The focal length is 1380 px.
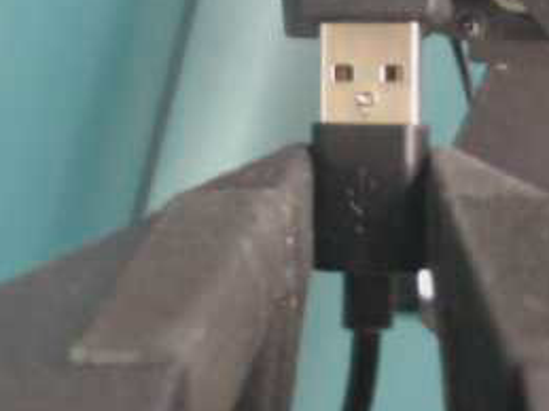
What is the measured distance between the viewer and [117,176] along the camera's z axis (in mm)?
465

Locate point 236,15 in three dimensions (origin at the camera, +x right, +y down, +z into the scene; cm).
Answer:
(-1.4, -7.0, 51.2)

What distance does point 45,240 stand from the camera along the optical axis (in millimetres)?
434

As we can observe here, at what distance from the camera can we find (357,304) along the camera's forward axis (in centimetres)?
15.7

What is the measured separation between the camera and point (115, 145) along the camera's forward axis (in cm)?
46.0

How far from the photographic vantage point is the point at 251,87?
530 millimetres

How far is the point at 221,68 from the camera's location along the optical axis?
50.9 cm

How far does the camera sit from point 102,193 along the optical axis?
459mm

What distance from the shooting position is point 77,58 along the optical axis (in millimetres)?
430

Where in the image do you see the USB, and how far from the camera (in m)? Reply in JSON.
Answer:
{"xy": [374, 85], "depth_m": 0.149}

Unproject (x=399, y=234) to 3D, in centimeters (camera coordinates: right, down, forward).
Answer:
(1.4, 0.3, 15.3)
